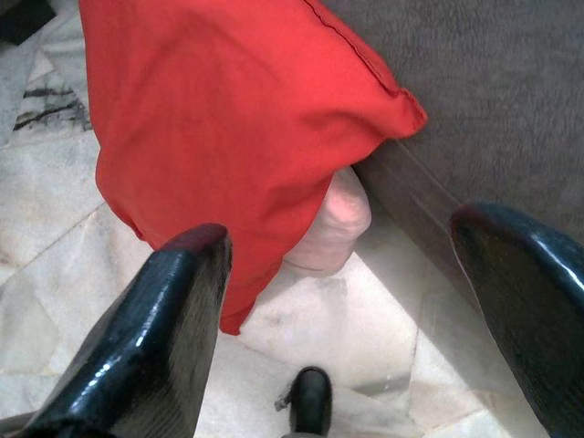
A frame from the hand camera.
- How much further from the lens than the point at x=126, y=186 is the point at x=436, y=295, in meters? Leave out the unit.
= 0.179
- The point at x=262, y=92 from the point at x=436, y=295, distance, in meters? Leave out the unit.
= 0.520
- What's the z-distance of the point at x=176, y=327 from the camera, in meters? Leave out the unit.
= 0.061
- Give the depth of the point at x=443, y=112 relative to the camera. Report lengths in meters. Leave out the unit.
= 0.259
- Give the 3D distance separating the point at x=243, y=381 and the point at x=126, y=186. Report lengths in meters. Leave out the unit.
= 0.404
